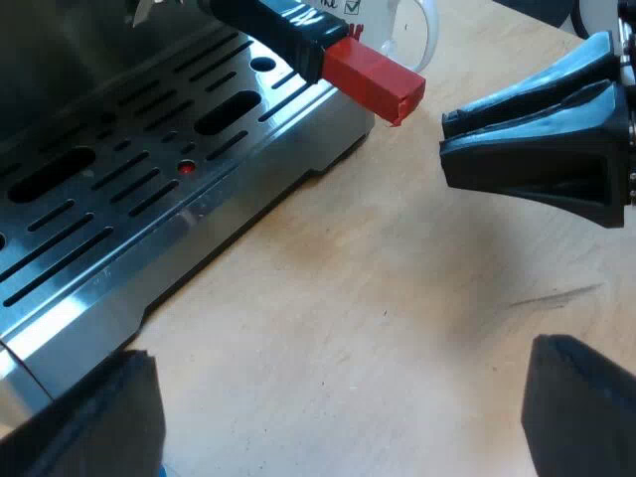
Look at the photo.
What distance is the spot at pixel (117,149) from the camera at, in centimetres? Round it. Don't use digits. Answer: thirty-seven centimetres
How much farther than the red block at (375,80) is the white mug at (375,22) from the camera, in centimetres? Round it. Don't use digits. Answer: twenty-two centimetres
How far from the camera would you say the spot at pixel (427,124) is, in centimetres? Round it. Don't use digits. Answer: fifty centimetres
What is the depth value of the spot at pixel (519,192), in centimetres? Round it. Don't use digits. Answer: twenty-five centimetres
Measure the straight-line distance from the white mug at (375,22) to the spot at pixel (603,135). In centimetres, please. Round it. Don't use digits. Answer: thirty-one centimetres
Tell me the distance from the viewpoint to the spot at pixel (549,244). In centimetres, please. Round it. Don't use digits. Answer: forty-three centimetres
